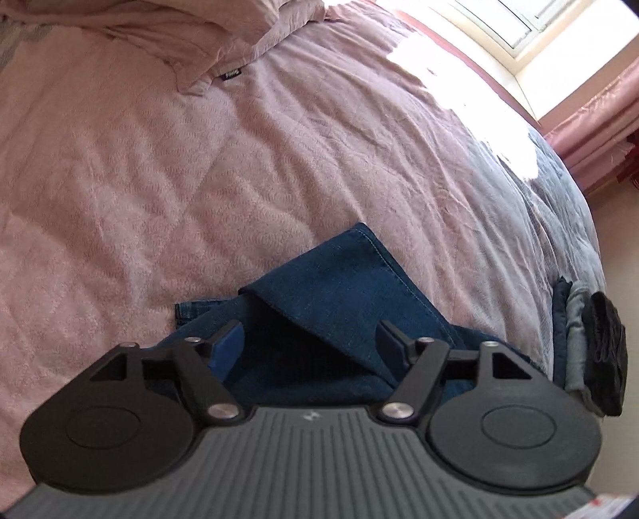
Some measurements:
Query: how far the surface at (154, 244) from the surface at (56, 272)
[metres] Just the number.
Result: 0.098
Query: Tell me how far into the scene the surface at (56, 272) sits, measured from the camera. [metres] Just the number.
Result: 0.185
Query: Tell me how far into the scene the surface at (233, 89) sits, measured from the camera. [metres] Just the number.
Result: 0.332
